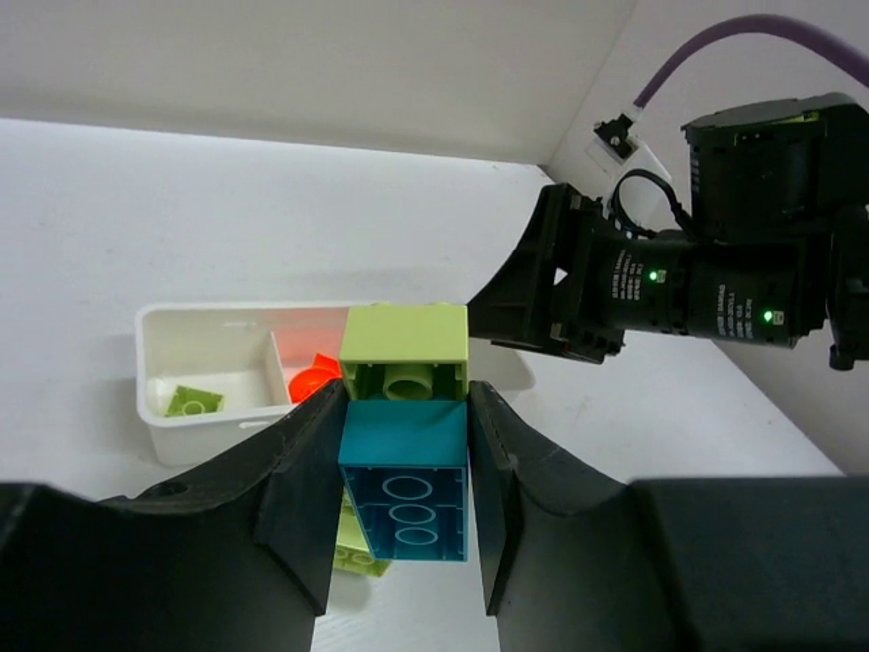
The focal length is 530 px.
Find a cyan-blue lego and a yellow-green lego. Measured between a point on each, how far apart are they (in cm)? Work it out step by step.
Cyan-blue lego: pixel (402, 461), depth ≈ 12.9 cm
Yellow-green lego: pixel (402, 352), depth ≈ 12.9 cm
Offset in the image plane ≈ 2.6 cm
Depth offset = 12.9 − 12.9 = 0.0 cm
Distance = √(offset in the image plane² + depth offset²) = √(2.6² + 0.0²) = 2.6 cm
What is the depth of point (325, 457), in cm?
10.9
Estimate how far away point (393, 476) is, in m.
0.136
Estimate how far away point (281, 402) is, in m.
0.367
